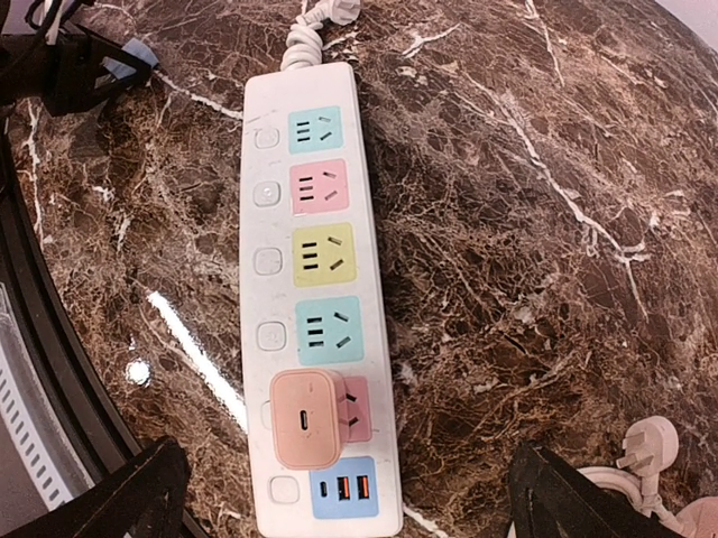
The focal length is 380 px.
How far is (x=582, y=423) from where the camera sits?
0.20 meters

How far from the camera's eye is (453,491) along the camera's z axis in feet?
0.64

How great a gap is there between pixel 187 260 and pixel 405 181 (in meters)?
0.16

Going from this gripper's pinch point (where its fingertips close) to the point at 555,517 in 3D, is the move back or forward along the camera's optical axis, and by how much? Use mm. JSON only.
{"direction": "back", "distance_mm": 26}

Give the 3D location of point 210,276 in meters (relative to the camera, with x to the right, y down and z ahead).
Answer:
(-0.092, 0.004, 0.244)

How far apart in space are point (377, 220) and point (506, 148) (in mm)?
109

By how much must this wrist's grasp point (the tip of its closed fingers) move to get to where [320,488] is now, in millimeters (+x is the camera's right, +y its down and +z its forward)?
(-15, 60, 82)

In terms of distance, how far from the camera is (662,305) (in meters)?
0.21

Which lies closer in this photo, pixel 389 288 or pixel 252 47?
pixel 389 288

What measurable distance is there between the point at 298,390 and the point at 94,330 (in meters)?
0.19

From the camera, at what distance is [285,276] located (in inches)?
8.18

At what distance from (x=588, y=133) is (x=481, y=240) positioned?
13.6cm

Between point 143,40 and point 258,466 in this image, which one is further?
point 143,40

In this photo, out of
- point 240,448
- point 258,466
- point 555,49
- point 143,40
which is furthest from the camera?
point 143,40

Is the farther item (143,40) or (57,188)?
(143,40)

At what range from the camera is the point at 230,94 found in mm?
286

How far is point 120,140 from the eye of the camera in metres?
0.29

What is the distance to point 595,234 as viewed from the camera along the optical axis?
227 mm

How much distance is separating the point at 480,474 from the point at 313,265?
6.19 inches

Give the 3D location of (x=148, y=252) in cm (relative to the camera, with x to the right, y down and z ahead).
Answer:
(-14.5, -1.3, 25.4)

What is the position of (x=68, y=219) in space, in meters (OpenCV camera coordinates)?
(-0.243, -0.045, 0.272)

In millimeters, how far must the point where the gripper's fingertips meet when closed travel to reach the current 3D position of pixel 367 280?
119

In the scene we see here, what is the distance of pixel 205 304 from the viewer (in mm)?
239

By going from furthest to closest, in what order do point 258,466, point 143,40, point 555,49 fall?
point 143,40, point 555,49, point 258,466

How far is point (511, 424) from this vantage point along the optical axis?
0.662 feet

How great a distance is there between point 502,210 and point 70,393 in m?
0.34

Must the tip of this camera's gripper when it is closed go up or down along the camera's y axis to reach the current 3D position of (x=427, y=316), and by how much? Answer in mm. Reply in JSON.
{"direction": "up", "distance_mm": 24}
